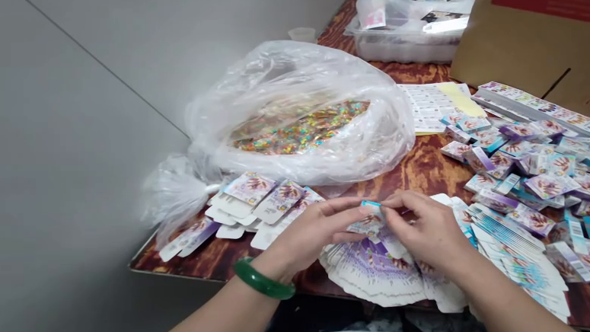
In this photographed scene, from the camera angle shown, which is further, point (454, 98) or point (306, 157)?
point (454, 98)

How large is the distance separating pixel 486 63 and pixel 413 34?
0.27 meters

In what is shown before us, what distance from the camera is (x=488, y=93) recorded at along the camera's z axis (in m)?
0.47

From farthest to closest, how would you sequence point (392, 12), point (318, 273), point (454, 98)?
point (392, 12) > point (454, 98) > point (318, 273)

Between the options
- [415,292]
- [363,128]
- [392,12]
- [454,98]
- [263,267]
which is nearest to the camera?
[263,267]

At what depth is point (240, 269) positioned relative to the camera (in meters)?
0.27

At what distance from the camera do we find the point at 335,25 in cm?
106.7

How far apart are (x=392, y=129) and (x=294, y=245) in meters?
0.31

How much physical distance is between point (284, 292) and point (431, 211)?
17.8 centimetres

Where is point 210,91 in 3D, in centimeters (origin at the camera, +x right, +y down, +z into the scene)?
(-13.9, -17.0, 44.7)

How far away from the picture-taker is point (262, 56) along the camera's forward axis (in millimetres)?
431

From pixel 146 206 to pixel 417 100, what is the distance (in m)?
0.61

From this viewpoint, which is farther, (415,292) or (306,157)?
(306,157)

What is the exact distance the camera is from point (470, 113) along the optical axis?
1.516ft

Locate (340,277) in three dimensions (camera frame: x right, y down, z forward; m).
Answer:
(0.061, 0.192, 0.330)

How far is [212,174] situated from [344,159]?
23.5 centimetres

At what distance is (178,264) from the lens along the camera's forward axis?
43.9 cm

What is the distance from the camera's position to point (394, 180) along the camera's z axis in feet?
1.42

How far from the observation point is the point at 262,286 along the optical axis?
10.14 inches

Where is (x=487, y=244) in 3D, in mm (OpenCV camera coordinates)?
(257, 145, 285)

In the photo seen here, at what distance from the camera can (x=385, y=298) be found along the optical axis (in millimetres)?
302

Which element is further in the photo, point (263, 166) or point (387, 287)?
point (263, 166)

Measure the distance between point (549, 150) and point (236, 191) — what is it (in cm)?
49.8
